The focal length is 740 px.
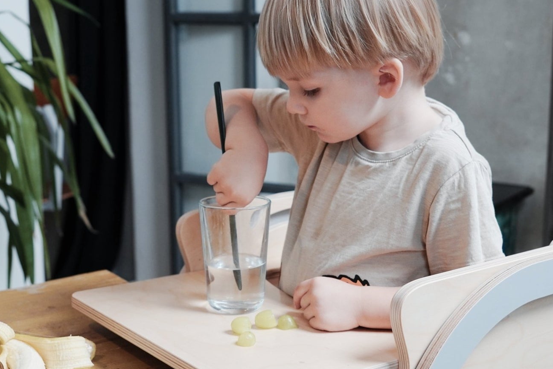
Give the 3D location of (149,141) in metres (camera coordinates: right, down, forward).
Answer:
(-0.53, -0.18, 3.08)

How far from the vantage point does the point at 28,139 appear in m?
1.76

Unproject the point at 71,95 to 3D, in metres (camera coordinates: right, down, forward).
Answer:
(-0.88, -0.38, 3.19)

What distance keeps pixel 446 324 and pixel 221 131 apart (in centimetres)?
45

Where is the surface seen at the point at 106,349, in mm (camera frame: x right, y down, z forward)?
(-216, 209, 934)

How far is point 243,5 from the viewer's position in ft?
8.76

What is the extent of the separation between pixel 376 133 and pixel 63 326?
515 mm

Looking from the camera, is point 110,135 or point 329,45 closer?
point 329,45

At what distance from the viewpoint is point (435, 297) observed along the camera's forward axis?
78 cm

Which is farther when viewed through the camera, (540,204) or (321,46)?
(540,204)

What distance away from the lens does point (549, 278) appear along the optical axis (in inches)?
34.1

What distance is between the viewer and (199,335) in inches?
34.2

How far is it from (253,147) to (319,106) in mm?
189

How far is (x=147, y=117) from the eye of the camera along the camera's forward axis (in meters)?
3.05

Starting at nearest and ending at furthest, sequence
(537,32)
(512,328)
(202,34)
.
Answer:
(512,328) < (537,32) < (202,34)

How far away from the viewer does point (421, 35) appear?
0.98 metres

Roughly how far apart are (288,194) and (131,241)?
2.15 m

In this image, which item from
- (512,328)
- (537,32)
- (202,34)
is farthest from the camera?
(202,34)

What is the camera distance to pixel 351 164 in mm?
1077

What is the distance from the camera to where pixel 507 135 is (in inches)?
93.5

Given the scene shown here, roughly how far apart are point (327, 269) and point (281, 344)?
232 mm

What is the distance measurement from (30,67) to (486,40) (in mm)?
1396

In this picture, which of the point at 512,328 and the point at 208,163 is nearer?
the point at 512,328
